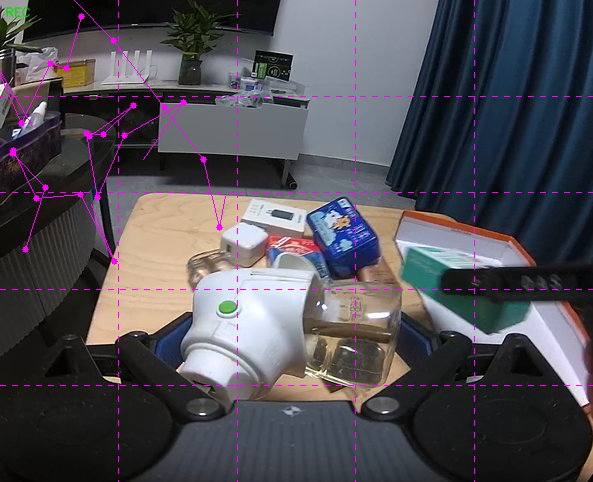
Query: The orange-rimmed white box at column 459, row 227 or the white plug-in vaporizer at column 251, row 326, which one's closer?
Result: the white plug-in vaporizer
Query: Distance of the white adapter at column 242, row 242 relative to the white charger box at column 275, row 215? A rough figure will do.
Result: ~8 cm
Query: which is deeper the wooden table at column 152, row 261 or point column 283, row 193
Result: Point column 283, row 193 sits farther back.
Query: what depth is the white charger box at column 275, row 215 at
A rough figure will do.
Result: Maybe 38 cm.
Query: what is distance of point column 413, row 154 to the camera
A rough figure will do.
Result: 163 cm.
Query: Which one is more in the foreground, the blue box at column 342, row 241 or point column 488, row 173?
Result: Pretty sure it's the blue box at column 342, row 241.
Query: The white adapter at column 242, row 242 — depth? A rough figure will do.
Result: Roughly 32 cm.
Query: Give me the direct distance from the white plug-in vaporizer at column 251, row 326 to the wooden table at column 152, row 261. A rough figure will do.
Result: It comes to 24 cm.
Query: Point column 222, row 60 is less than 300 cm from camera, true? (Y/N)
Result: Y.
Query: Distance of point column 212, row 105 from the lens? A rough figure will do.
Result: It's roughly 108 cm from the lens.
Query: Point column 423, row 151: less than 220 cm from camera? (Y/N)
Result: Y.
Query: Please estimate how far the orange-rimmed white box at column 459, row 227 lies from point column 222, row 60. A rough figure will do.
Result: ~145 cm
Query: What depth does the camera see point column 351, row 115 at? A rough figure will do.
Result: 171 cm.
